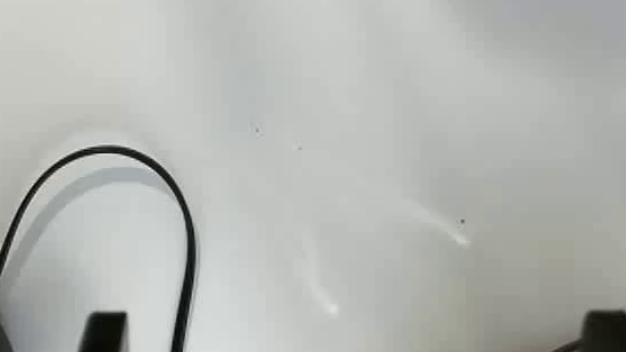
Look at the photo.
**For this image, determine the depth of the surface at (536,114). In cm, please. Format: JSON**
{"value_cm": 50.3}

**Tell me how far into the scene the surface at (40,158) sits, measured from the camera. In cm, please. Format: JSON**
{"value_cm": 49.3}

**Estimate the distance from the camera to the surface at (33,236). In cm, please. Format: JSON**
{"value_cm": 49.9}

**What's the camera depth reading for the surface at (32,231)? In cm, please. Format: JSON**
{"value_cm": 49.8}

